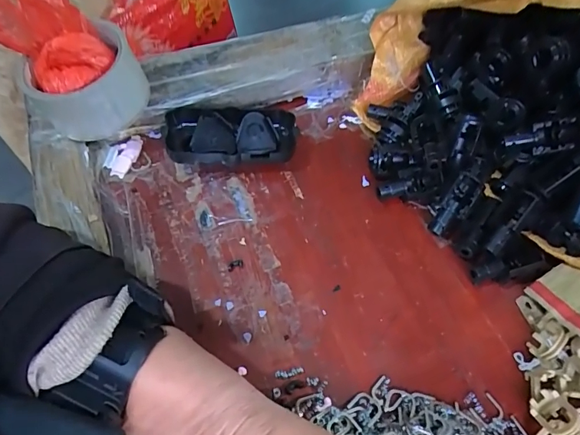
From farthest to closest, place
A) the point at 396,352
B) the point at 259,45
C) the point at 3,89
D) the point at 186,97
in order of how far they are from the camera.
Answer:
the point at 3,89
the point at 259,45
the point at 186,97
the point at 396,352

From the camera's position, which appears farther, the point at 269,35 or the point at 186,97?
the point at 269,35

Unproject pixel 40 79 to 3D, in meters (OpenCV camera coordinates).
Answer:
(-0.195, -0.108, 0.335)

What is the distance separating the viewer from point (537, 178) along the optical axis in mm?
329

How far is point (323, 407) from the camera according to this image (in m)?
0.270

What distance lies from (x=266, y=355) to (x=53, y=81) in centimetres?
25.8

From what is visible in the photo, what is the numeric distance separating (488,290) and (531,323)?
36 mm

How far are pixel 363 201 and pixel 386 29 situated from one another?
154mm

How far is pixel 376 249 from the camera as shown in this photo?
0.339m

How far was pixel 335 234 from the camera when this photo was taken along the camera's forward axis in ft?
1.125

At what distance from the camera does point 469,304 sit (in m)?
0.316

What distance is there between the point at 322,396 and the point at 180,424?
101 mm

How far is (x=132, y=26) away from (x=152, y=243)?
0.432m

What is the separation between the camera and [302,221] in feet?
1.145

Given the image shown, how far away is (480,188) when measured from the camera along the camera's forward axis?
33.7 cm

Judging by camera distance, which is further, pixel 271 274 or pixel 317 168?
pixel 317 168

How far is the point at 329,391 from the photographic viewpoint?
0.906 ft

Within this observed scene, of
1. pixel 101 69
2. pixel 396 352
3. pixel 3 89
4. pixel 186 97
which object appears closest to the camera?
pixel 396 352

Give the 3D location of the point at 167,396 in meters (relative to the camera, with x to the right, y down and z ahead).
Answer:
(-0.060, 0.088, 0.209)

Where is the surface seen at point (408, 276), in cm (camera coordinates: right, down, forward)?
(9.0, 4.5, 32.6)

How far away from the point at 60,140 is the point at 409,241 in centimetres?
30.4

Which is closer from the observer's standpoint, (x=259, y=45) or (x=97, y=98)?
(x=97, y=98)

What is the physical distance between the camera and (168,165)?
372mm
